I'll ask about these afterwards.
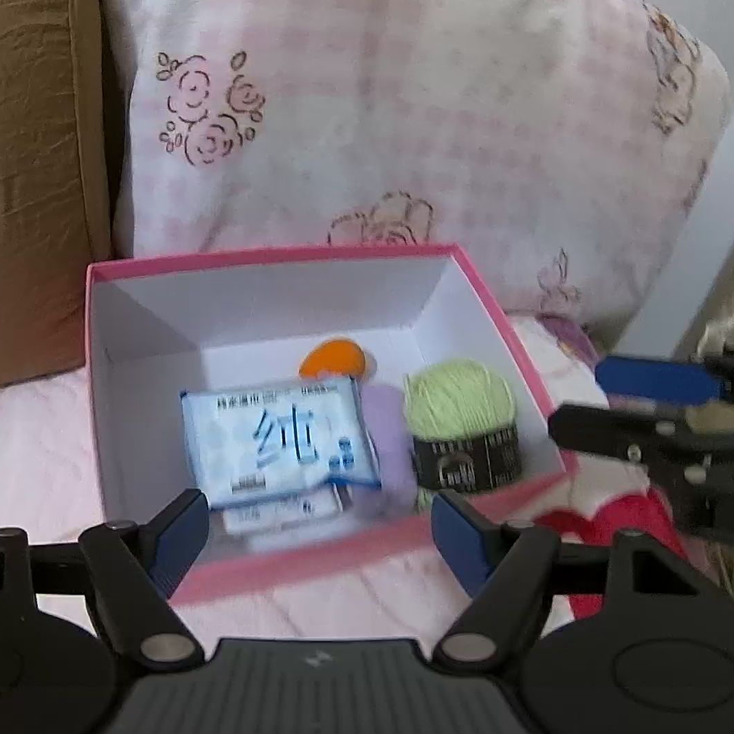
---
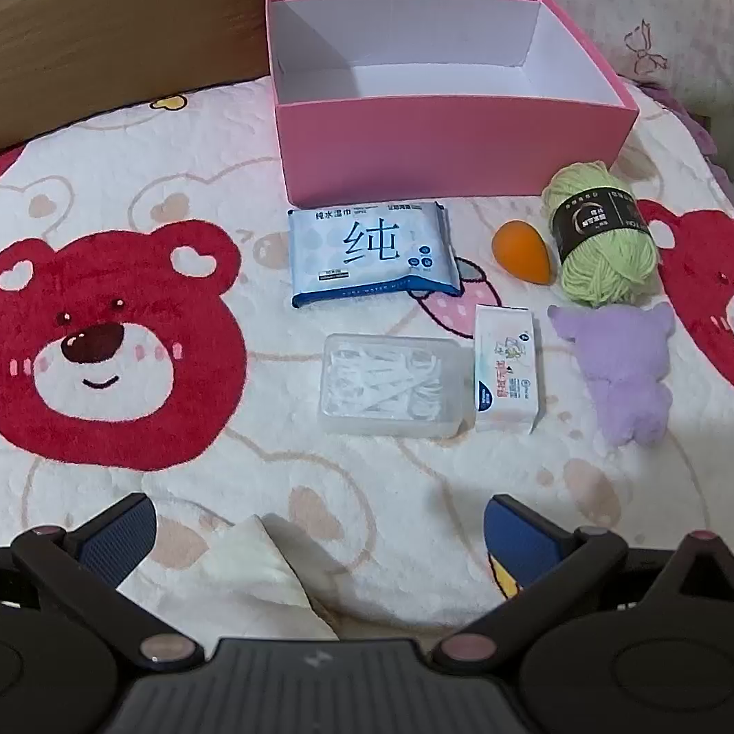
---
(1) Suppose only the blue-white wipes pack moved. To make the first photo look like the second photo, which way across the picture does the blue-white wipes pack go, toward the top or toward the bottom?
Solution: toward the top
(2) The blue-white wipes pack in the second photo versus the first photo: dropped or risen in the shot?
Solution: risen
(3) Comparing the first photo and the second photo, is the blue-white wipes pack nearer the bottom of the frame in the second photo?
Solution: no
